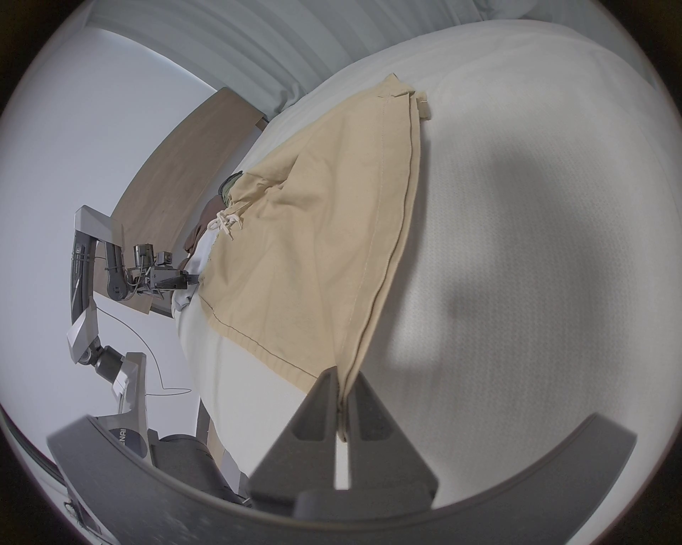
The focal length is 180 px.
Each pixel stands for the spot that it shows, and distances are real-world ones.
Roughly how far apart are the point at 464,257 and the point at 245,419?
0.220m

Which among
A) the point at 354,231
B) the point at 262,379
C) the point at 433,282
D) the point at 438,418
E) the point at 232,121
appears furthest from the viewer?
the point at 232,121

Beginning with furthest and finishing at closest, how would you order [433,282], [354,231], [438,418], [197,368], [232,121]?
[232,121]
[197,368]
[354,231]
[433,282]
[438,418]

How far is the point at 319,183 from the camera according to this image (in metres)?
0.158

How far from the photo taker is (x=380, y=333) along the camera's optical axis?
3.94 inches

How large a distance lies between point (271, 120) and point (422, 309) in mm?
1611

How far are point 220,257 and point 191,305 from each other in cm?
22.0

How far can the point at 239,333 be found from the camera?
180 mm

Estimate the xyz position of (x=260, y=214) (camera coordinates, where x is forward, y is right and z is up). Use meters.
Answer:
(0.271, -0.126, 0.094)

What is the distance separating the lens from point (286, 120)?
65.7cm

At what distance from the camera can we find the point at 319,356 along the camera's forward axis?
4.48 inches

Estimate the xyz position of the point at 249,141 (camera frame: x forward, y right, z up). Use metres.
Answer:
(1.022, -0.622, 0.917)

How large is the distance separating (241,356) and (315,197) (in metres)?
0.178

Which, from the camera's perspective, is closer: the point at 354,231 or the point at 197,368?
the point at 354,231

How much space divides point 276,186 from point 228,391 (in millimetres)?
285

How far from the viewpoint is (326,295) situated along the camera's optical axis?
0.394ft

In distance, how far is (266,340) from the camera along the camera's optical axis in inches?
5.88

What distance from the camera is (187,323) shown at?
39.0cm

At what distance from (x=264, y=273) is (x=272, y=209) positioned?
10.8 cm

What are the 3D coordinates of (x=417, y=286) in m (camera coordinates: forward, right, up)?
(0.096, 0.043, -0.007)

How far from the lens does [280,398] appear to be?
0.122 m

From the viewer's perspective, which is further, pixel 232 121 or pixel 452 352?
pixel 232 121
